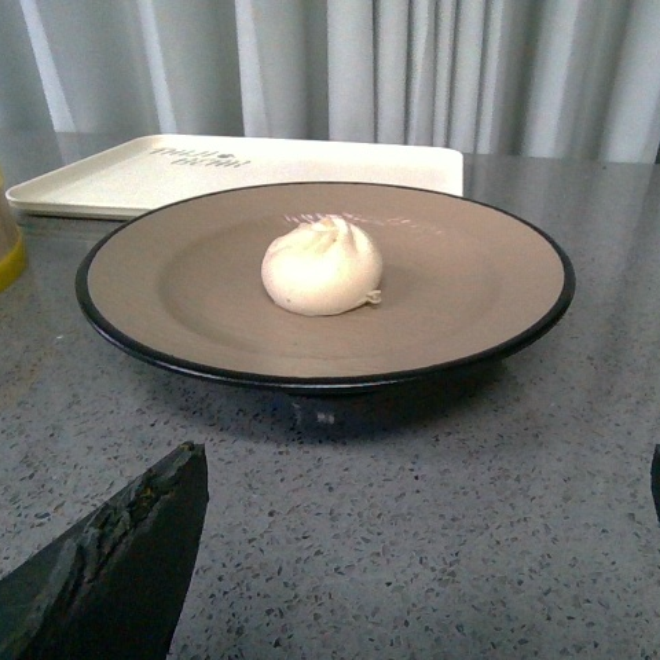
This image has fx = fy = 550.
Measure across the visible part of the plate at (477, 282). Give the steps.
Real size: about 20.0 cm
Edges: (77, 288), (574, 288)
Size in pixels = 574 - 77 = 497 px
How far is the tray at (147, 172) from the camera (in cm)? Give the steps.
Real size: about 42.8 cm
Edges: (14, 186), (460, 153)
Size in pixels = sqrt((460 - 14)^2 + (186 - 153)^2) = 447 px
Distance from the camera = focal length * real size / size in pixels = 550 * 42.8 / 447 = 52.7 cm
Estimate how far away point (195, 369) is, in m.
0.171
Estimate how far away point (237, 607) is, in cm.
15.4
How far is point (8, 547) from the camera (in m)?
0.170
